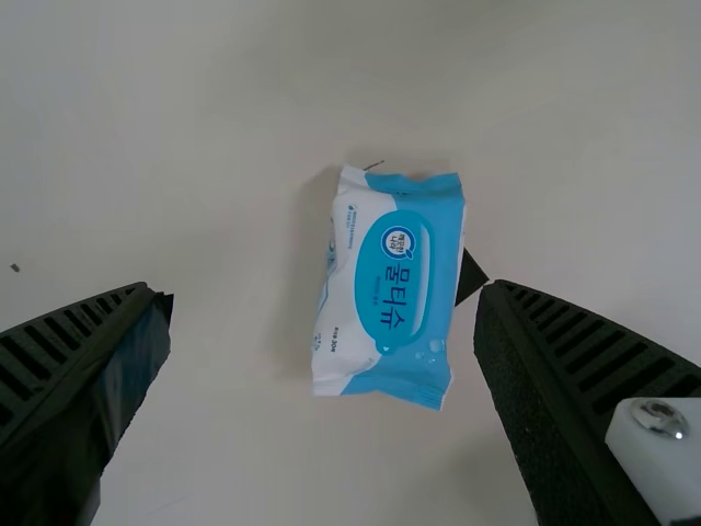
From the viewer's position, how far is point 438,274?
245 millimetres

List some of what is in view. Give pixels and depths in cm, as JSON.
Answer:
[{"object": "pack", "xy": [394, 286], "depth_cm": 24.3}]

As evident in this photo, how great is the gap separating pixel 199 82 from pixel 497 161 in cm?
22.0

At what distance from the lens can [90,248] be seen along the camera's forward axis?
291 millimetres

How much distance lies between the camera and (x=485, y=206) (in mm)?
302

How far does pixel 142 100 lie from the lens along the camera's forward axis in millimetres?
300

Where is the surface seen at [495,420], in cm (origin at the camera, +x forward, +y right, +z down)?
(28.9, 9.9, 11.2)

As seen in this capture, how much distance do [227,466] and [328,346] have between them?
0.388ft

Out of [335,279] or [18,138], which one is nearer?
[335,279]

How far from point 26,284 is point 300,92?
0.230m

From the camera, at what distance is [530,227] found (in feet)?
0.992

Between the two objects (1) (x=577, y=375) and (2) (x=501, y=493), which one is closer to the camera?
(1) (x=577, y=375)

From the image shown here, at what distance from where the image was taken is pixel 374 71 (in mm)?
308

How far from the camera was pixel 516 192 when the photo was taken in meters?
0.304

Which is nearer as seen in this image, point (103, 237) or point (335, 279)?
point (335, 279)

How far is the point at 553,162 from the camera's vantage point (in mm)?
307

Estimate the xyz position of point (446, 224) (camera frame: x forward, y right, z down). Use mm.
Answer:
(249, 56, -19)

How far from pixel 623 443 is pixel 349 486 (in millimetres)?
257
